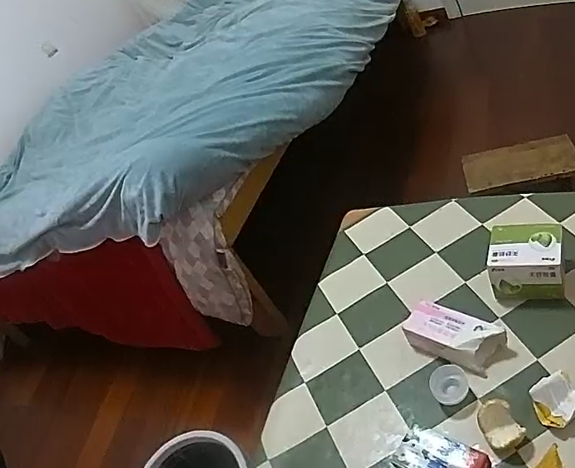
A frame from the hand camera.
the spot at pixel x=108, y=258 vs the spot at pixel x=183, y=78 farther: The spot at pixel x=183, y=78
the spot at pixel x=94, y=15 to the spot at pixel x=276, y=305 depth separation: 132 centimetres
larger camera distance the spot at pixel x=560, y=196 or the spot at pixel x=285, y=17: The spot at pixel x=285, y=17
